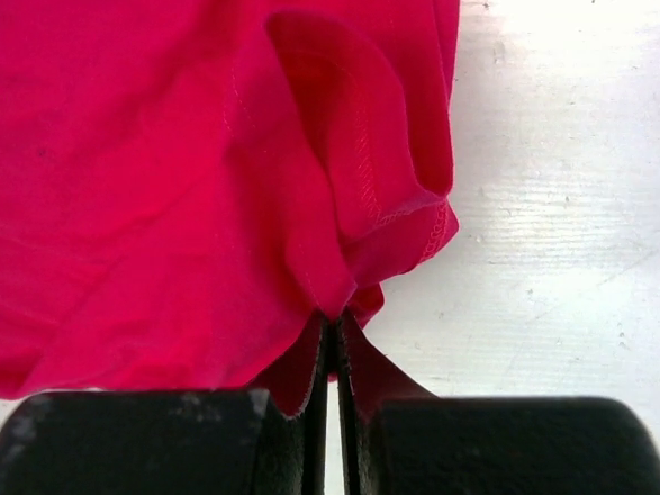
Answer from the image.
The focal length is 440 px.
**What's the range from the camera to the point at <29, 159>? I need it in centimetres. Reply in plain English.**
The scene depth at the point at <29, 159> is 20.7 cm.

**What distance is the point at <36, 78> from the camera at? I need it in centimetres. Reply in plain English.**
The point at <36, 78> appears at a camera distance of 19.3 cm.

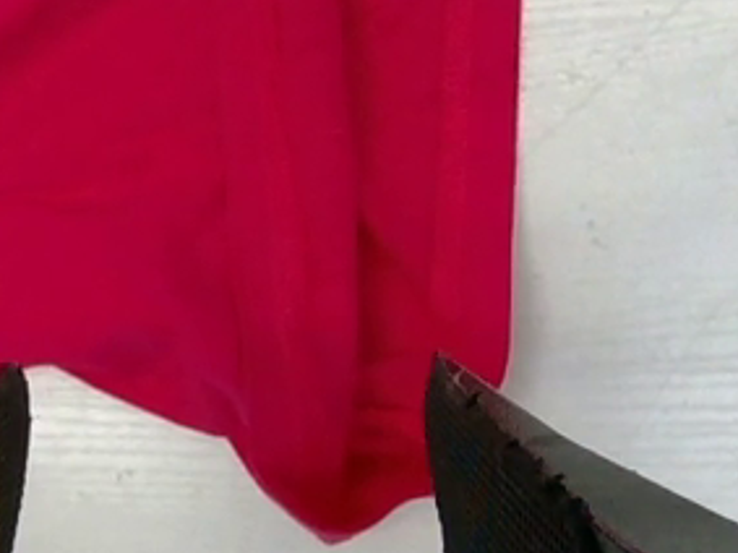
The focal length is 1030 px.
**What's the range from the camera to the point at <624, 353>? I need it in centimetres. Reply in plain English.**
The scene depth at the point at <624, 353> is 30.1 cm.

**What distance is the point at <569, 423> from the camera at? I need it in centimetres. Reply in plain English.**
The point at <569, 423> appears at a camera distance of 30.6 cm.

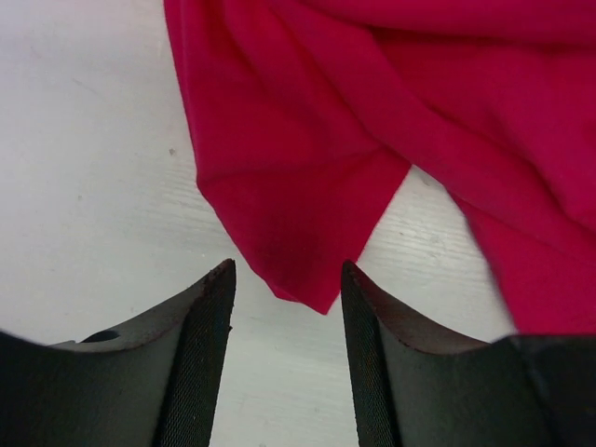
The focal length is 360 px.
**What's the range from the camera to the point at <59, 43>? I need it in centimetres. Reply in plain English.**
The scene depth at the point at <59, 43> is 15.8 cm.

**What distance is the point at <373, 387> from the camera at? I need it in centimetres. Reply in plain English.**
The point at <373, 387> appears at a camera distance of 8.3 cm.

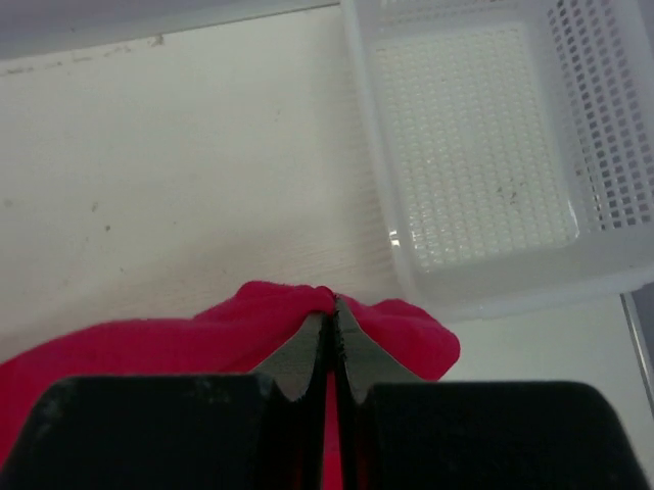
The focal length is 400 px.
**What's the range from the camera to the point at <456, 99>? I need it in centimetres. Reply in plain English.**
The scene depth at the point at <456, 99> is 45.0 cm.

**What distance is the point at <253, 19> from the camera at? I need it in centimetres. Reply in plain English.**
The point at <253, 19> appears at a camera distance of 45.3 cm.

